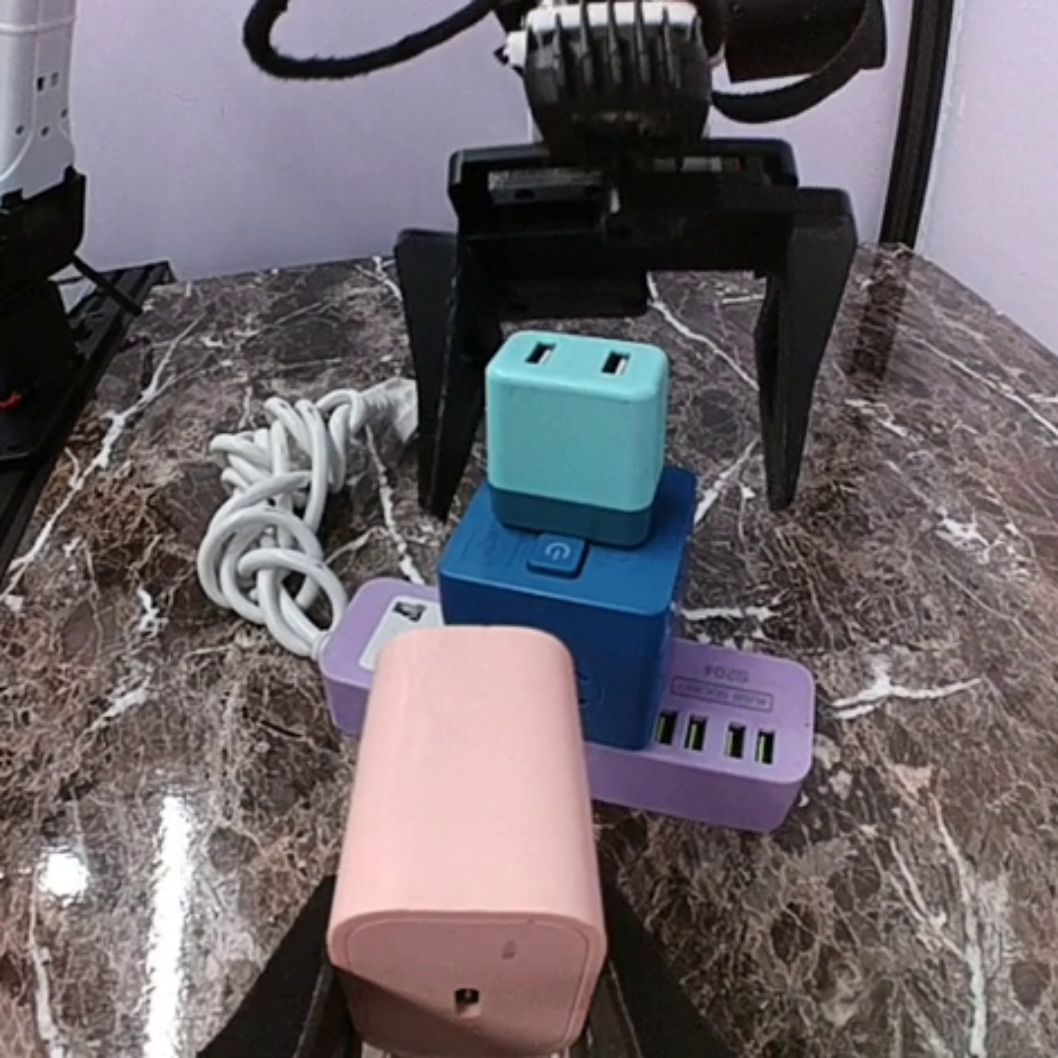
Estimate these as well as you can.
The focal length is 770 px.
If you number the objects in this photo along a horizontal line so that the strip gets a smaller number than the blue adapter located at x=567, y=598, do you start counting from the right or left?

right

If the two were slid sideways, each keeping its distance from the camera, until they overlapped in the picture, which of the teal USB adapter located at x=578, y=430 or the plug would be on top?

the plug

A lid slides in horizontally and hides the strip only after hiding the teal USB adapter located at x=578, y=430. From which side of the image does it enter: right or left?

left

Relative to the plug, does the teal USB adapter located at x=578, y=430 belong to the background or the foreground of the shot?

the background

